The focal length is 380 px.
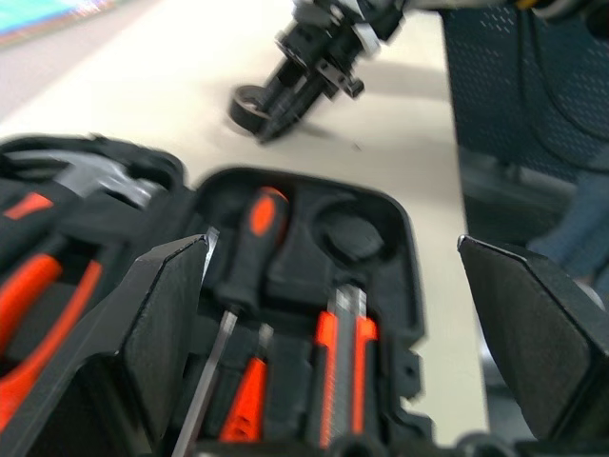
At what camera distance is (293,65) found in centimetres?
31.3

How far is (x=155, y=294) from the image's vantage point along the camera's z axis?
0.228 ft

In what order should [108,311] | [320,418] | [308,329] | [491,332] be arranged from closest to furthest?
[108,311] → [491,332] → [320,418] → [308,329]

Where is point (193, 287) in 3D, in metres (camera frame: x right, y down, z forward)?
(-0.028, 0.015, 0.097)

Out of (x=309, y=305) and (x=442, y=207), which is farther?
(x=442, y=207)

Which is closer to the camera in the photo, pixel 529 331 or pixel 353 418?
pixel 529 331

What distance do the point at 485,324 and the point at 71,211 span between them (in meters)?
0.23

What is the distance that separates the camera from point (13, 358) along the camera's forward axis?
0.564 feet

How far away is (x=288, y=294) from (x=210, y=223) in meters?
0.07

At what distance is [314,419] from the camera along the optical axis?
0.539ft

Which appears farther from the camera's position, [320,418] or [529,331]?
[320,418]

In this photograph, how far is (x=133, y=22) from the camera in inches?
17.99

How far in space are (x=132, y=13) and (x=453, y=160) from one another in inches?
17.02

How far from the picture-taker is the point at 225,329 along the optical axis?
18.8 centimetres

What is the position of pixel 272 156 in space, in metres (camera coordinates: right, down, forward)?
(-0.026, -0.060, 0.315)

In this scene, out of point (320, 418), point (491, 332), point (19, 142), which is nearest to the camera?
point (491, 332)

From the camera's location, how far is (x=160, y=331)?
71 millimetres

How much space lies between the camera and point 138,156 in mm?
264

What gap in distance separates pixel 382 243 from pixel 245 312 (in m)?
0.10

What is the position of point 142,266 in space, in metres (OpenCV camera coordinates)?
(-0.033, 0.008, 0.077)

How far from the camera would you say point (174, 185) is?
0.26 m

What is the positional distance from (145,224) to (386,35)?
230 mm

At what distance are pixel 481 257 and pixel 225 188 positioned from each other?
0.19 metres
